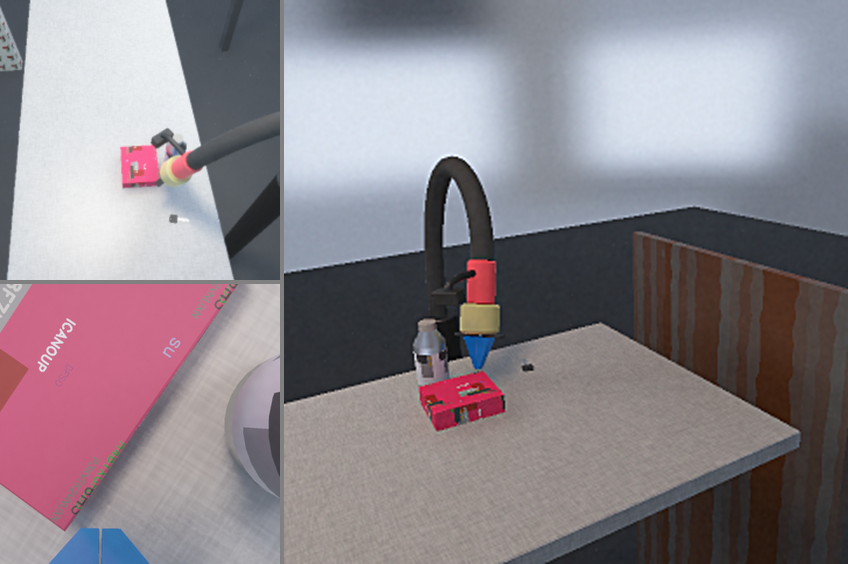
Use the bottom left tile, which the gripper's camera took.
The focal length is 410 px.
- distance camera to the box seen at (31,372): 13.6 centimetres
- distance between the surface at (11,518) and the box seen at (31,372): 7.0 centimetres
- farther of the surface at (223,474) and the surface at (213,291): The surface at (223,474)
- lens-to-surface at (199,518) distance: 16.9 centimetres
- the surface at (27,427) distance from the surface at (213,291): 7.6 centimetres
- farthest of the surface at (11,518) and the surface at (64,376): The surface at (11,518)
